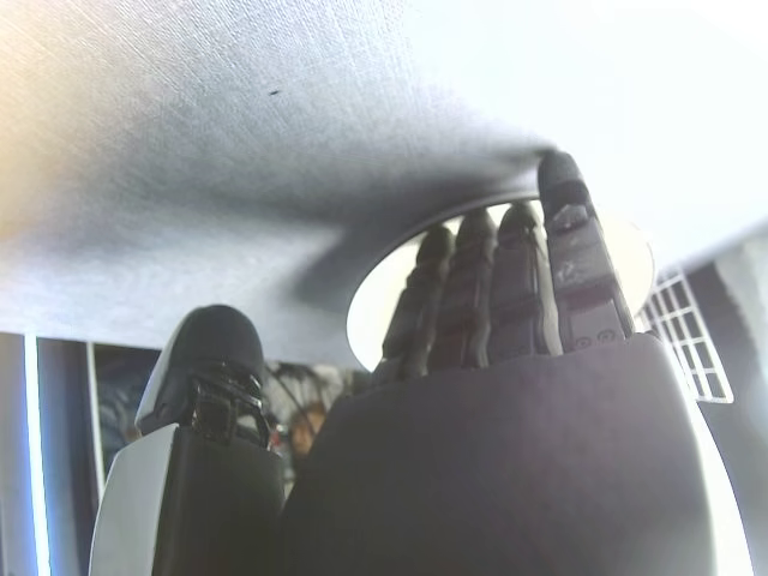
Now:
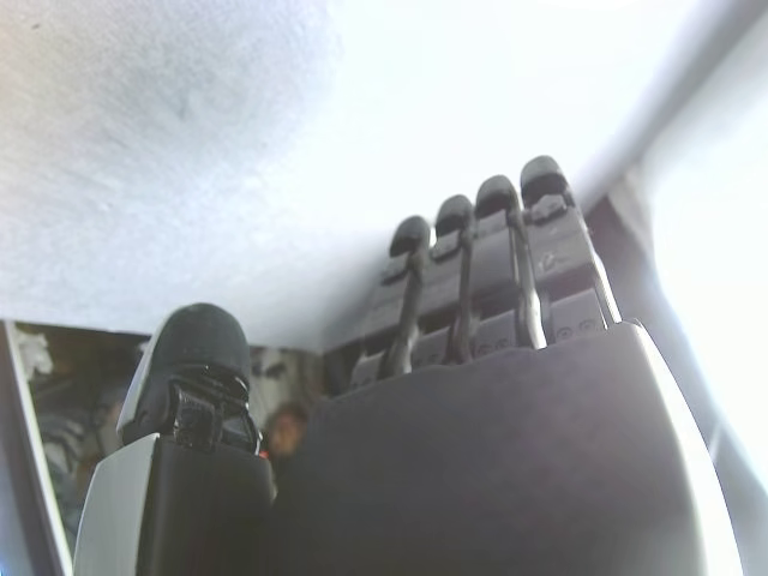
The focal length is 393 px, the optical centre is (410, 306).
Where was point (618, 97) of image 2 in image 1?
out of view
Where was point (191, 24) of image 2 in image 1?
[436, 101]
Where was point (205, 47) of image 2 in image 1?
[437, 124]
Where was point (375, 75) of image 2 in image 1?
[591, 158]
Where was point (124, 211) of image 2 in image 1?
[272, 264]
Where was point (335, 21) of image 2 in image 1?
[587, 105]
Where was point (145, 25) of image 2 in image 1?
[387, 98]
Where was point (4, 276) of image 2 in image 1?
[133, 308]
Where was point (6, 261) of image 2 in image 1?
[141, 296]
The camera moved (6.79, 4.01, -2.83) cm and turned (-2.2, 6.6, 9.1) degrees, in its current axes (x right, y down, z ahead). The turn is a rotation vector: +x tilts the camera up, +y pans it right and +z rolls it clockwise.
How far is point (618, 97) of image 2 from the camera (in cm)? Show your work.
Same point in image 1: out of view, so can't triangulate
Estimated depth ≈ 34.0 cm
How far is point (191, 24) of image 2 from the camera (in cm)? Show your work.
Same point in image 1: (436, 101)
Lens distortion: small
With the camera's turn undone = (436, 101) rotated by (2.2, -6.6, -9.1) degrees = (356, 83)
Parallax in x = 356 − 191 = 165 px
Pixels from centre = 356 − 410 = -54 px
Depth = (focal length × move right − pixels from centre × move ahead) ÷ parallax = (393 × 6.79 − (-54) × (-2.83)) ÷ 165 = (2668.47 − 152.82) ÷ 165 = 2515.65 ÷ 165 = 15.2 cm
